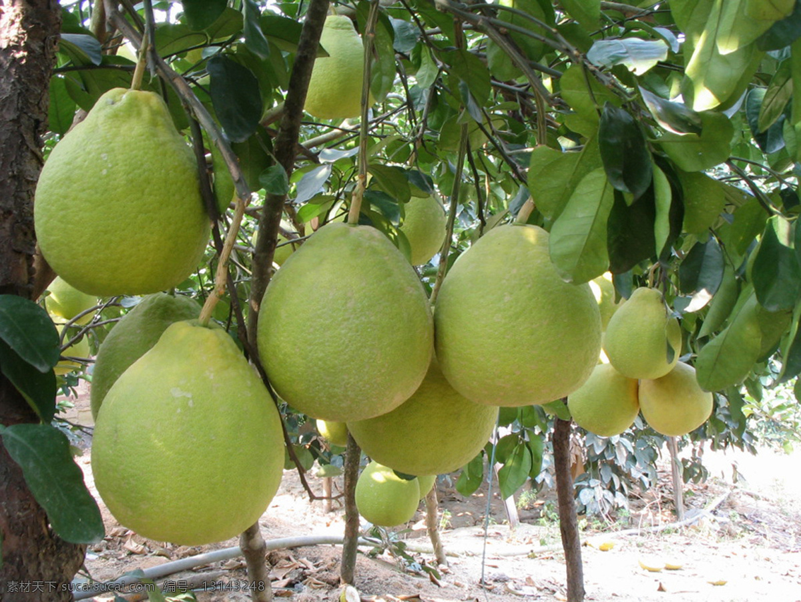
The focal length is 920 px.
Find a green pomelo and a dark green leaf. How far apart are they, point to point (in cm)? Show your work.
Green pomelo: pixel (189, 440), depth ≈ 80.1 cm
Dark green leaf: pixel (624, 151), depth ≈ 78.3 cm
Offset in the image plane ≈ 44.9 cm
Depth offset = 80.1 − 78.3 = 1.8 cm
Distance = √(offset in the image plane² + depth offset²) = √(44.9² + 1.8²) = 44.9 cm
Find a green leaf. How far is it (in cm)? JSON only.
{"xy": [583, 229], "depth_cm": 84.0}
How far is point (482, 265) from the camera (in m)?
0.97
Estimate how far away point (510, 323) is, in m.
0.93
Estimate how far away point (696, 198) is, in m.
0.87
